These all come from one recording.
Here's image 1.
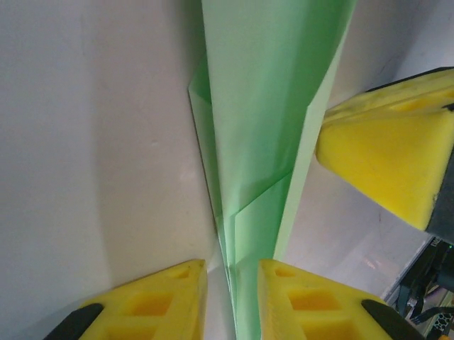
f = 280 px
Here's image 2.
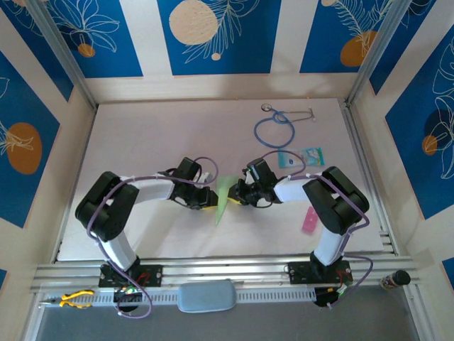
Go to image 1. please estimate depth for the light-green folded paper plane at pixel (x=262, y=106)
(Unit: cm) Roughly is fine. about 8 centimetres
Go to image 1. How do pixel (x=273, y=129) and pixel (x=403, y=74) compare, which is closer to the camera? pixel (x=273, y=129)
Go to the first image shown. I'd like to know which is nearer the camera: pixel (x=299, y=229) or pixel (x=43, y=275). pixel (x=43, y=275)
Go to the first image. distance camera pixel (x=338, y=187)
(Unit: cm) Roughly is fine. about 14 centimetres
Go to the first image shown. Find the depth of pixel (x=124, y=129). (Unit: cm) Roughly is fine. about 6 centimetres
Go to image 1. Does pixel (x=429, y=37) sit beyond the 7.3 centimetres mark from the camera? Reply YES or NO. YES
